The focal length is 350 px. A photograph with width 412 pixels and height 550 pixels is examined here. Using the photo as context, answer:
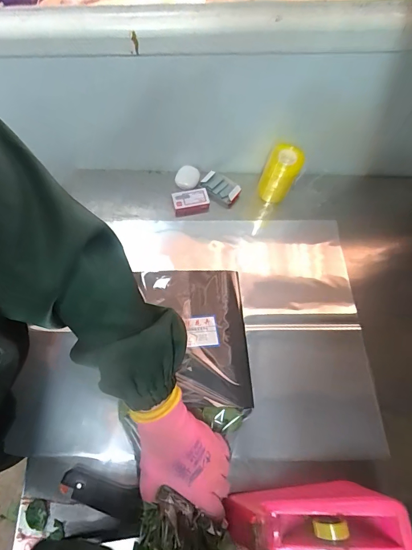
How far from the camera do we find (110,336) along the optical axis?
32.1cm

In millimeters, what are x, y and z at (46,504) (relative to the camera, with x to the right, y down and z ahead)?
(-227, 325, 452)

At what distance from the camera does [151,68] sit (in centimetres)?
52.8

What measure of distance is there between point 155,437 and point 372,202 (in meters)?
0.66

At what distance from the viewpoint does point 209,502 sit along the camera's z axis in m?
0.40

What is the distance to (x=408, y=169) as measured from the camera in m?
0.83

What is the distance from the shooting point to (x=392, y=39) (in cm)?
54.0

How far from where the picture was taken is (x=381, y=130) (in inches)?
30.25

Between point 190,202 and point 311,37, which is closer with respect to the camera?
point 311,37

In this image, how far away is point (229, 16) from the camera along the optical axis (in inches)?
18.82

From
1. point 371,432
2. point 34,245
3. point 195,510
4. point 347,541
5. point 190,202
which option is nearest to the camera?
point 34,245

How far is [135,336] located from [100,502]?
0.28m

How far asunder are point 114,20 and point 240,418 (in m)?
0.54

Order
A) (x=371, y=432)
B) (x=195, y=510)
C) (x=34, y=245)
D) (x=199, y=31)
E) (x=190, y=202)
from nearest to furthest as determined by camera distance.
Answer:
(x=34, y=245) < (x=195, y=510) < (x=199, y=31) < (x=371, y=432) < (x=190, y=202)

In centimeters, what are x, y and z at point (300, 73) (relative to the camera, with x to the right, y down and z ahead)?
(13.1, -29.3, 57.3)

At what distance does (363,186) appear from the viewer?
0.79 metres

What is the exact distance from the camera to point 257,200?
750 mm

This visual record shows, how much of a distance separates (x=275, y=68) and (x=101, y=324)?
45.9cm

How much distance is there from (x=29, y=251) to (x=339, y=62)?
0.53 meters

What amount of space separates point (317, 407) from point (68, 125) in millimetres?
641

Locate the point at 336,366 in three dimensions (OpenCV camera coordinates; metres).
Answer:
(0.202, 0.151, 0.597)

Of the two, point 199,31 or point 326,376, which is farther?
point 326,376

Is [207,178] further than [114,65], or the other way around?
[207,178]
